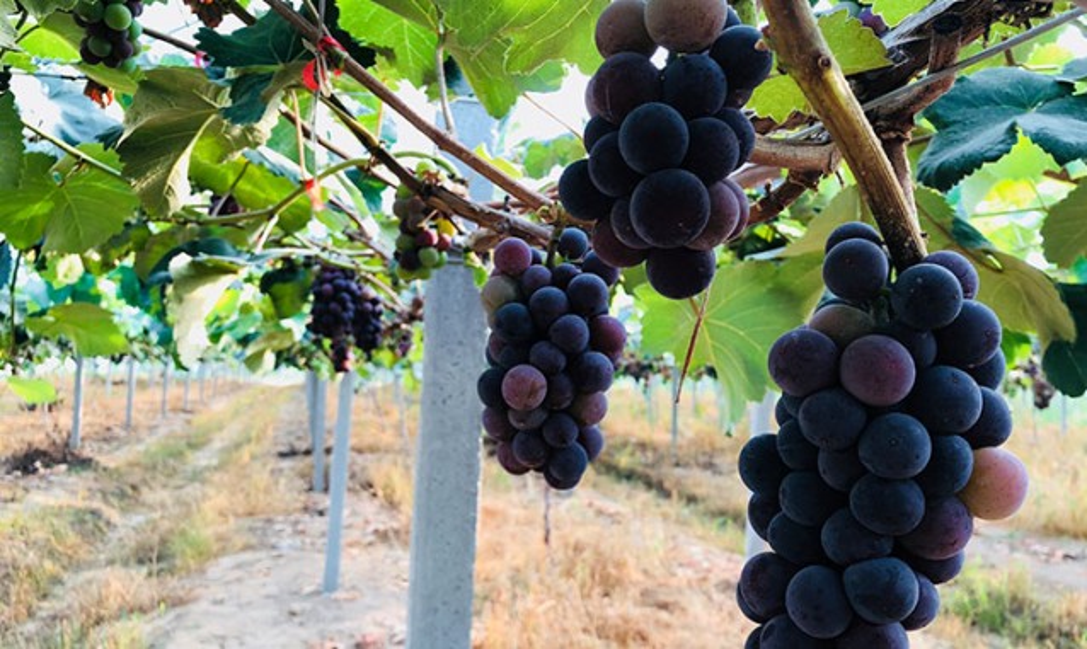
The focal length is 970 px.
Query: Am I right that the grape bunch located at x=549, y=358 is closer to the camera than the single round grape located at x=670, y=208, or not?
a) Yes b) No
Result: b) No
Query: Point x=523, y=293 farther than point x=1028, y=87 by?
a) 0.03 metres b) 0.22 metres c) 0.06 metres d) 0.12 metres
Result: d) 0.12 metres
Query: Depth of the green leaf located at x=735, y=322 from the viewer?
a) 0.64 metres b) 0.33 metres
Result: a) 0.64 metres
